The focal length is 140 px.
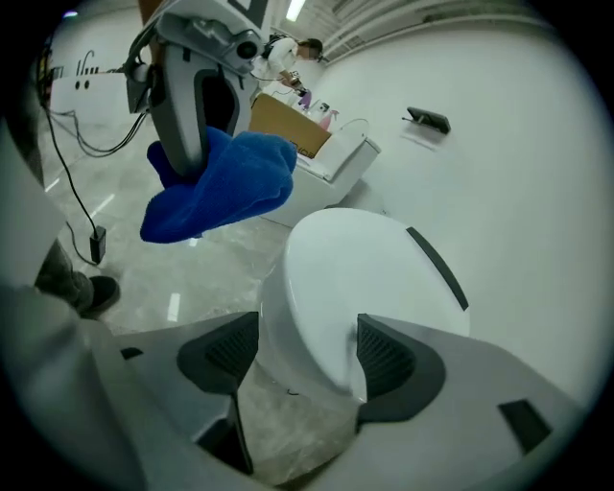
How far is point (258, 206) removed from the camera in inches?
3.23

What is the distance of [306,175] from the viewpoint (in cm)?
74.2

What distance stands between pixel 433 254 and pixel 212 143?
531mm

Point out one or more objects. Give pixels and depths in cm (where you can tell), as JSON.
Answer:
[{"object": "toilet lid", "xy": [355, 269]}, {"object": "cloth", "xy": [225, 188], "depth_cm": 6.3}]

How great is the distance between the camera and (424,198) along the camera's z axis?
591mm

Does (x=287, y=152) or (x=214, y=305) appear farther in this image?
(x=214, y=305)

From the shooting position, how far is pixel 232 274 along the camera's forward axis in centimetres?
55.7

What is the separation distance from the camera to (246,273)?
59.6 centimetres

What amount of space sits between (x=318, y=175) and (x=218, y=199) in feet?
2.607

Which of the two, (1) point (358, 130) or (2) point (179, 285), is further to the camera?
(1) point (358, 130)

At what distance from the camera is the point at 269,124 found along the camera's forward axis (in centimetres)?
77.9

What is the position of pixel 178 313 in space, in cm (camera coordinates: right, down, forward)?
(-40.3, 22.3, 35.0)

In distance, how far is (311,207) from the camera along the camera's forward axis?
912mm

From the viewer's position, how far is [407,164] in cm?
68.8

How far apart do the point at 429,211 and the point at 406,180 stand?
0.234 metres

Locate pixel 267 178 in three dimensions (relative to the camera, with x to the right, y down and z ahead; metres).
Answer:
(-0.020, -0.034, 0.071)

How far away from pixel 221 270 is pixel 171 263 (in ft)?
0.647

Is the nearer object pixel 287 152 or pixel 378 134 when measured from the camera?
pixel 287 152
